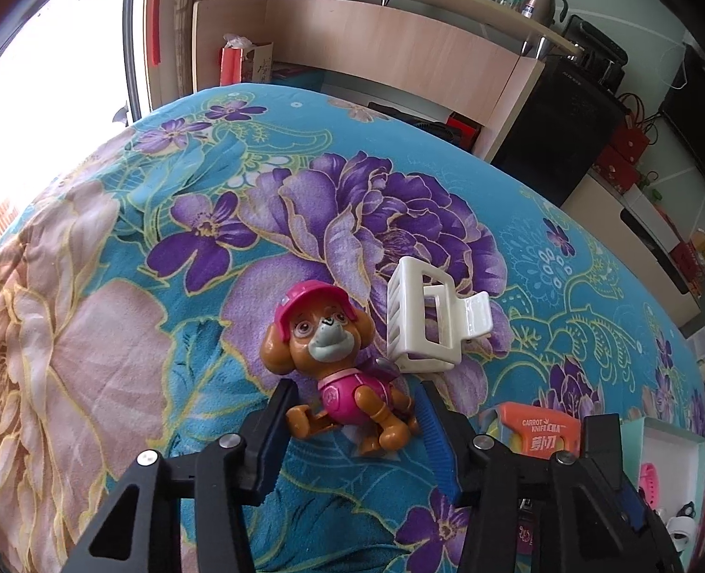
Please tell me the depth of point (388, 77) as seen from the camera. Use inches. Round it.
Approx. 42 in.
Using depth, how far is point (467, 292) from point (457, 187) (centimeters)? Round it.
Approx. 12 cm.
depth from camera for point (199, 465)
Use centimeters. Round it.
Approx. 6 cm.
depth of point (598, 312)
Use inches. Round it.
Approx. 8 in.
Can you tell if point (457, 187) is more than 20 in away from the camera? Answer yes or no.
No.
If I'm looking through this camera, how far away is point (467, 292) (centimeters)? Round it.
Approx. 18 cm.
